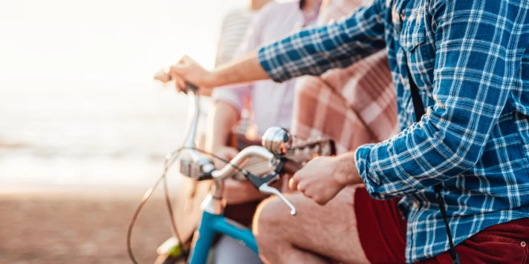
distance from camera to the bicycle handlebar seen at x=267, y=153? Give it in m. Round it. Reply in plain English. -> That's 1.3 m.
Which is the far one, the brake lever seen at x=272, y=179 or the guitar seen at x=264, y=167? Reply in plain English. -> That would be the guitar.
